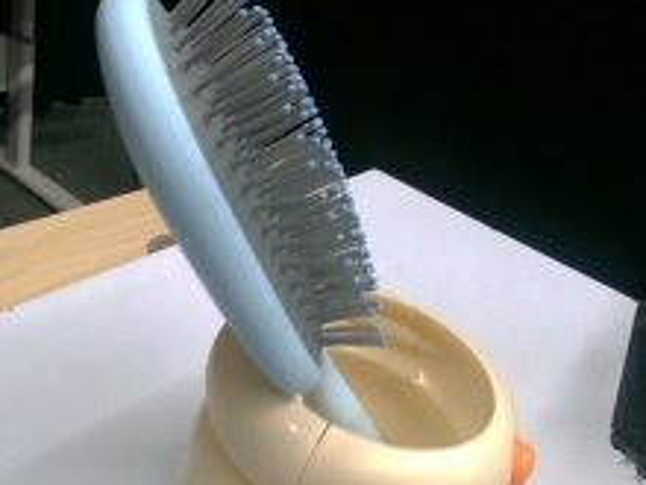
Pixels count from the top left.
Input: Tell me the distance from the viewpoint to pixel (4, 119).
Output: about 76.8 in
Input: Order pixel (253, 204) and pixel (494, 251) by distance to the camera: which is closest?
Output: pixel (253, 204)
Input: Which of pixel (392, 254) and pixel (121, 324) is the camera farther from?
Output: pixel (392, 254)
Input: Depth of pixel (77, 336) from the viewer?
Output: about 12.2 in
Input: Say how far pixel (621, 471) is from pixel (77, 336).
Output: about 11.6 in
